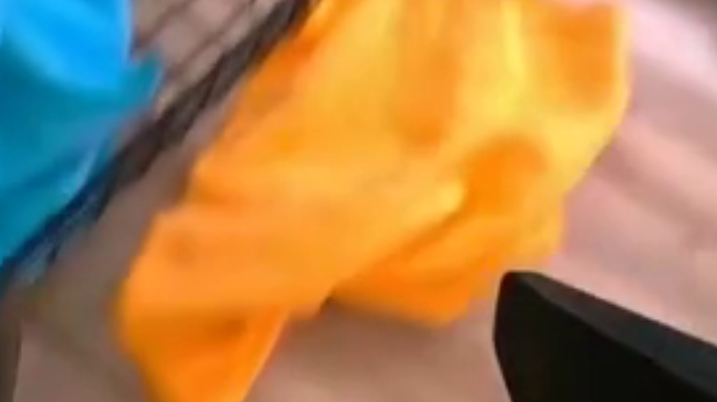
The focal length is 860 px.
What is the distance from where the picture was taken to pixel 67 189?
35.6 cm

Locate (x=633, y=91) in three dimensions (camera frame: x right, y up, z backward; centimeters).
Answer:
(13.9, 5.8, -48.1)

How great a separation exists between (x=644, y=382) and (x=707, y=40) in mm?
456

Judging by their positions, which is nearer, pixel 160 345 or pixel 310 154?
pixel 160 345

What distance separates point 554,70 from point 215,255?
20.8cm

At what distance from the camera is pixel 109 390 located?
0.375 meters

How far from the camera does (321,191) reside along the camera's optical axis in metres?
0.381

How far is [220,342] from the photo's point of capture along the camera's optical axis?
0.370m

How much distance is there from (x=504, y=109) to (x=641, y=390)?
363 mm

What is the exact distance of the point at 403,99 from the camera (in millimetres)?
438

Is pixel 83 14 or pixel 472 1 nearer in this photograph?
pixel 83 14

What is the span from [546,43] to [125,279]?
252 millimetres

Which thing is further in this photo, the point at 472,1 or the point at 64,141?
the point at 472,1

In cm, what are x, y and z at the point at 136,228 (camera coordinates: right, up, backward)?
(-10.7, -1.4, -40.4)

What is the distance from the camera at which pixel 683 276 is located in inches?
17.70

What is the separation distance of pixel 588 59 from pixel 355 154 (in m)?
0.133

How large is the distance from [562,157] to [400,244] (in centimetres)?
8.8

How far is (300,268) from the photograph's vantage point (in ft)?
1.169

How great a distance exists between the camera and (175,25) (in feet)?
1.465

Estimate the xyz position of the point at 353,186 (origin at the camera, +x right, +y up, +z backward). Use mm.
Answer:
(-4, 7, -389)

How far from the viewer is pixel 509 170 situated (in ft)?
1.301
